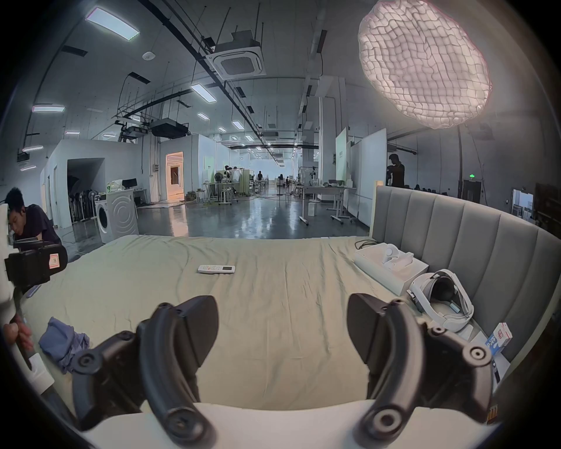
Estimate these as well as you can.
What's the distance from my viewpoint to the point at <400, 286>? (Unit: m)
0.45

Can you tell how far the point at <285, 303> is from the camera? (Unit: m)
0.48

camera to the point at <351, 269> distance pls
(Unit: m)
0.67

